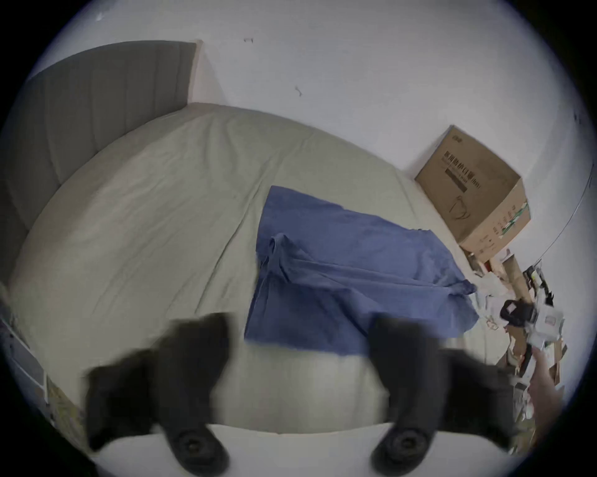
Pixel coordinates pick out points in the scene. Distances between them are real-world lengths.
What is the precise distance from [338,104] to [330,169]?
556 millimetres

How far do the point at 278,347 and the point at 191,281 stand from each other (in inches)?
5.17

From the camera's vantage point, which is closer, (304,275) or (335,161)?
(304,275)

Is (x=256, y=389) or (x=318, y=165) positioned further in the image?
(x=318, y=165)

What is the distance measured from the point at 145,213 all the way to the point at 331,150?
0.662m

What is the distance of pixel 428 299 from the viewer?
301 millimetres

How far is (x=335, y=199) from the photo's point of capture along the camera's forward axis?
0.412 m

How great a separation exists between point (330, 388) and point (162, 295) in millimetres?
230

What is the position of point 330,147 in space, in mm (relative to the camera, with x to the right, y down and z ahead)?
(136, -390, 679)

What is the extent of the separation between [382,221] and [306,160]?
0.287 meters

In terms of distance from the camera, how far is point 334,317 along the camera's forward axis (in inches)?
8.76

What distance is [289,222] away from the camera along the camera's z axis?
1.014ft

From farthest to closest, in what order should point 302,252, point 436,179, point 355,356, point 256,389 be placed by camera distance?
1. point 436,179
2. point 302,252
3. point 355,356
4. point 256,389

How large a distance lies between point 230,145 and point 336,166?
340mm

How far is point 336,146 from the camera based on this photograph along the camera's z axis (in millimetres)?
734

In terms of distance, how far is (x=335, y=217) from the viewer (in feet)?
1.197

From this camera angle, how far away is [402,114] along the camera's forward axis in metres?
0.734

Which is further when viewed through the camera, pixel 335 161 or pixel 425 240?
pixel 335 161

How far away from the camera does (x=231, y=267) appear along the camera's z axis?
0.728ft

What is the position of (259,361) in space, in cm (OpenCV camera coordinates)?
(-4.4, 13.4, 16.2)

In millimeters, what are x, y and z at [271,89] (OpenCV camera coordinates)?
(-140, -773, 689)

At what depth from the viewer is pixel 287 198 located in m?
0.346

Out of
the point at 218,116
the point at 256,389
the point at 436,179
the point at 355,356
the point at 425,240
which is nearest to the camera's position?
the point at 256,389
